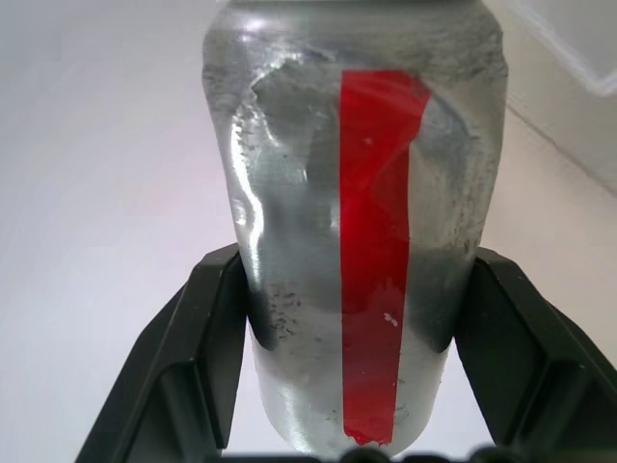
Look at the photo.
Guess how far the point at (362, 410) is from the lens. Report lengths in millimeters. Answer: 89 mm or so.
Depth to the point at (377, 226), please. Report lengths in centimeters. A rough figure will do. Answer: 6 cm.
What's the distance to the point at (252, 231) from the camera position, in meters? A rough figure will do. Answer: Roughly 0.07 m from the viewpoint.
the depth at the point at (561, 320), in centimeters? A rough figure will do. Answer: Depth: 7 cm.
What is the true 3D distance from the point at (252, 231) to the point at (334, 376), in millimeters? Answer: Looks like 38 mm.
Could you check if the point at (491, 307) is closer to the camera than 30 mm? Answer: No
